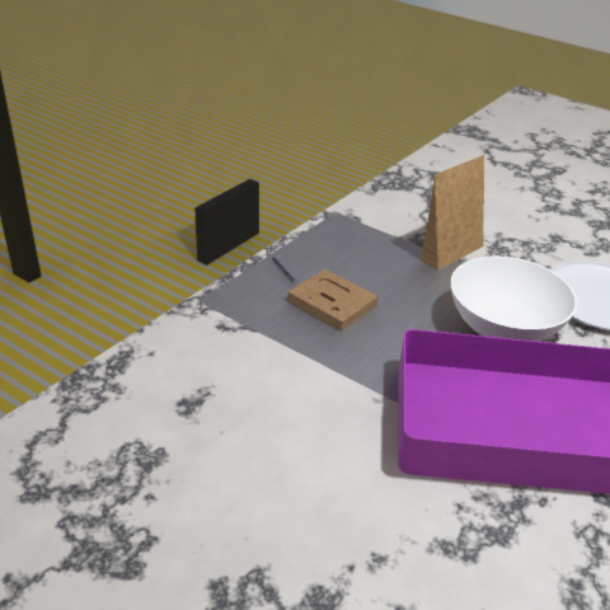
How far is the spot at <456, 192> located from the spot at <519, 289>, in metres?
0.186
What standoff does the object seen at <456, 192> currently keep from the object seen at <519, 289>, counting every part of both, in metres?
0.088
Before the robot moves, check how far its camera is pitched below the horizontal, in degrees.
36
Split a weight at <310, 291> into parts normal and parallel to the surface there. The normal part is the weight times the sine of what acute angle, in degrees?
90
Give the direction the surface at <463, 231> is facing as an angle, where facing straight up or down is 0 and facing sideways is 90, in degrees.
77
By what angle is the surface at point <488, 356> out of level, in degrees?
90
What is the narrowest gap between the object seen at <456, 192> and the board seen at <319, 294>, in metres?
0.149
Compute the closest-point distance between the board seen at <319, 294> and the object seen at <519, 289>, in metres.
0.110
